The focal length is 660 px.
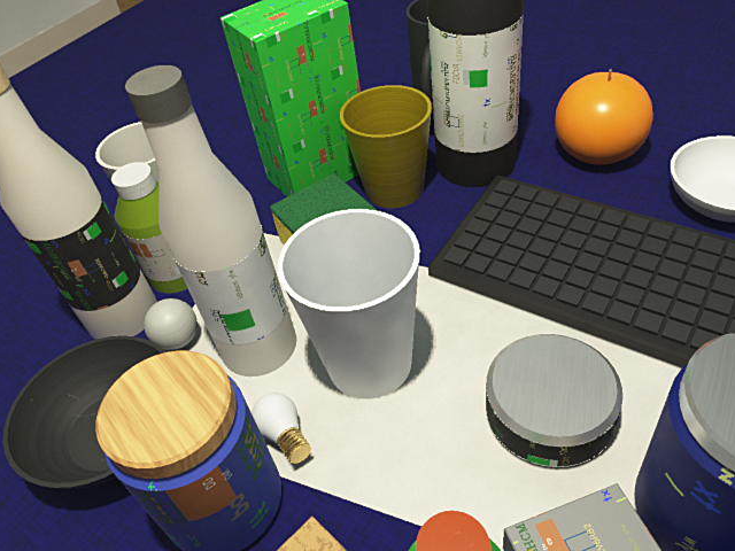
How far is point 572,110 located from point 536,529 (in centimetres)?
36.6

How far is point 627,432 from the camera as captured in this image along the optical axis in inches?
16.78

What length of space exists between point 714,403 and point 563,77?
510mm

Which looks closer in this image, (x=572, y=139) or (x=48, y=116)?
(x=572, y=139)

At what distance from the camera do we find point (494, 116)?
0.559 meters

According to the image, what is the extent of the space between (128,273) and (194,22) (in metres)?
0.559

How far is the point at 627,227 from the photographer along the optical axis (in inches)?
20.82

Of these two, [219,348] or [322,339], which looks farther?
[219,348]

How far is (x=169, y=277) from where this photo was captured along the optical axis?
55.2 cm

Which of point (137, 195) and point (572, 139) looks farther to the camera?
point (572, 139)

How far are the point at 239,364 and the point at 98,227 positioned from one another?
0.460ft

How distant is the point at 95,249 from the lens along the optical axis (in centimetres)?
47.4

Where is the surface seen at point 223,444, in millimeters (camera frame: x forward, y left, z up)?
(341, 75, -88)

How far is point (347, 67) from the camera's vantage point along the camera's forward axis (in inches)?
22.29

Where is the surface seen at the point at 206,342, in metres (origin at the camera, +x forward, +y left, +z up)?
(0.523, 0.128, -0.053)

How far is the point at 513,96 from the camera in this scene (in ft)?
1.836

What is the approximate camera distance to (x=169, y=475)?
0.328 metres

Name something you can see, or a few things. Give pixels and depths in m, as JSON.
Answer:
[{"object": "bulb", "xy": [281, 425], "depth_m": 0.432}, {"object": "cup", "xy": [351, 277], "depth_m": 0.471}, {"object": "box", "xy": [296, 86], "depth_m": 0.547}]
